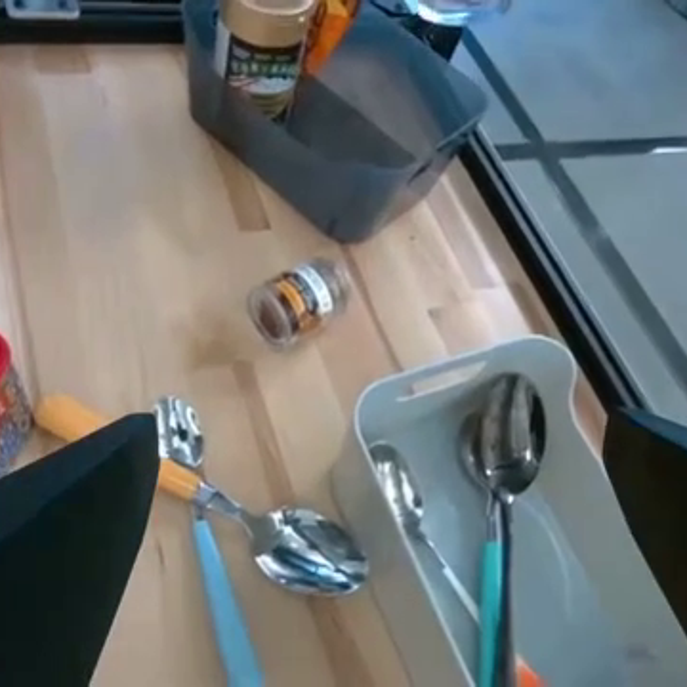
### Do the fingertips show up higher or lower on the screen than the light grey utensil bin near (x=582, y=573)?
higher

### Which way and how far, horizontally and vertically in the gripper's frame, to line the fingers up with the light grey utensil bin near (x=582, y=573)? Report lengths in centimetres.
right by 13.0 centimetres / down by 19.7 centimetres

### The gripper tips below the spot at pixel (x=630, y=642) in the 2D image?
no

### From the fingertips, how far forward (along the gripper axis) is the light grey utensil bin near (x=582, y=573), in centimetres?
19.3 centimetres

